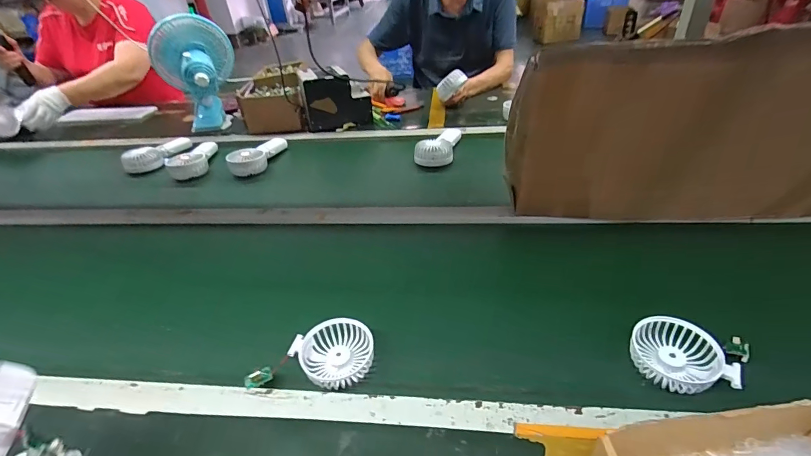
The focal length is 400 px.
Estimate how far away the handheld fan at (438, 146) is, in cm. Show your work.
Opposite edges: (413, 158), (461, 136)
Actual size ≈ 13.0 cm
Size in pixels = √((461 − 413)² + (158 − 136)²) = 53 px
Depth = focal length × actual size / size in pixels = 400 × 13.0 / 53 = 98.1 cm
